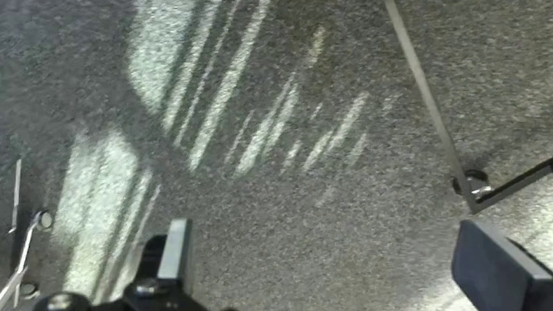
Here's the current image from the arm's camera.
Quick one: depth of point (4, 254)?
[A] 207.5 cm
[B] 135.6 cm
A

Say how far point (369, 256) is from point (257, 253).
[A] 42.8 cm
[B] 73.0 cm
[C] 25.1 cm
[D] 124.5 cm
A

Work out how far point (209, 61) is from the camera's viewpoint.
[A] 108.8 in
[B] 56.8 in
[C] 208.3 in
B

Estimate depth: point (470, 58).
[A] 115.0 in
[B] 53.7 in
B

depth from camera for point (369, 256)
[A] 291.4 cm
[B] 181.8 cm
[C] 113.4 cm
B

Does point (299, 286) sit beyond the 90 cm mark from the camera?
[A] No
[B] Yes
B

